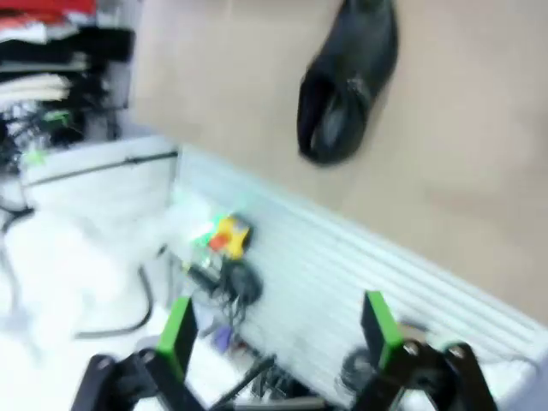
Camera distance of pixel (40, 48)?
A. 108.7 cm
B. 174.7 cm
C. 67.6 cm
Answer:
A. 108.7 cm
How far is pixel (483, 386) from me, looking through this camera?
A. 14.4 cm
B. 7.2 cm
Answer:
B. 7.2 cm
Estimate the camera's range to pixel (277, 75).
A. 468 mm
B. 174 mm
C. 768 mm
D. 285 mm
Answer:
A. 468 mm
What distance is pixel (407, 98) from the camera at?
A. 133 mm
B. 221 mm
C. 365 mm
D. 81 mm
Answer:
C. 365 mm
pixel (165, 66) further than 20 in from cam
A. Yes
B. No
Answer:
A. Yes
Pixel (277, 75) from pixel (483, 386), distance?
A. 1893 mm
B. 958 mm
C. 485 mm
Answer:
C. 485 mm
